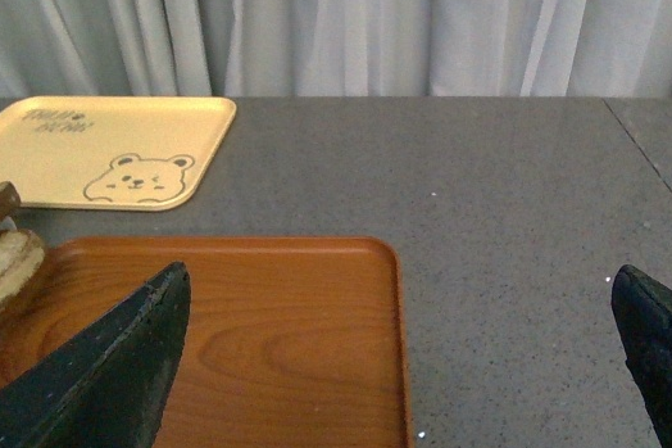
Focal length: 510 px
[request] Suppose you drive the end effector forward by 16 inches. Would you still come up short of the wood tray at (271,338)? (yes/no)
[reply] no
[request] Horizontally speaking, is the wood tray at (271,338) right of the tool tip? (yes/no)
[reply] no
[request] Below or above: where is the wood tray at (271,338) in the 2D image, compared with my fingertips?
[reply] below
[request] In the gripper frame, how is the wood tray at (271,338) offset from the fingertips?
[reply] left: 2.9 inches, down: 8.9 inches and forward: 7.2 inches
